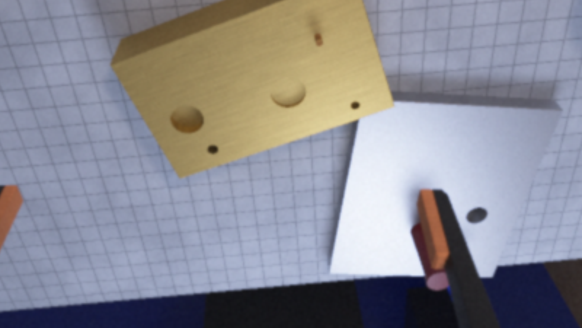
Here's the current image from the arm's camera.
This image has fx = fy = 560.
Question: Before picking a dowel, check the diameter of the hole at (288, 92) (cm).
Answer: 2.2

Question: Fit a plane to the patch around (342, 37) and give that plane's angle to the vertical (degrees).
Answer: 90

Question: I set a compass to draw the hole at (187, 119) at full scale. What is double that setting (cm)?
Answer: 2.1

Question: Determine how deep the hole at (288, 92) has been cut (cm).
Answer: 0.3

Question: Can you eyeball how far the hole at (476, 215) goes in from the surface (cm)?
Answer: 1.3

